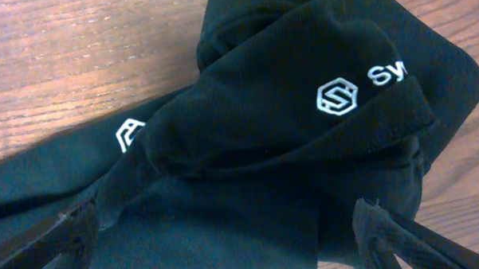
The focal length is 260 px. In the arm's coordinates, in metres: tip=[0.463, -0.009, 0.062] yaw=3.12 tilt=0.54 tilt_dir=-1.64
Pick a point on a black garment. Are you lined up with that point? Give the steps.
Black garment: pixel (242, 174)
Where the gripper would land: (220, 193)
Error right in the image ≈ 0.014 m
Error up in the image ≈ 0.011 m
Image right, in the arm's axes = (cos(yaw), sin(yaw)) = (cos(3.12), sin(3.12)) = (-1.000, 0.022)
Image up, in the arm's axes = (-sin(yaw), cos(yaw)) = (-0.022, -1.000)
Move = error right × image right + error up × image up = 0.014 × (-1.000, 0.022) + 0.011 × (-0.022, -1.000) = (-0.014, -0.011) m
New position = tip + move = (0.463, -0.009) + (-0.014, -0.011) = (0.449, -0.020) m
Distance to move = √((-0.014)² + (-0.011)²) = 0.018 m
Lined up (within 0.02 m)? 0.018 < 0.02, so yes
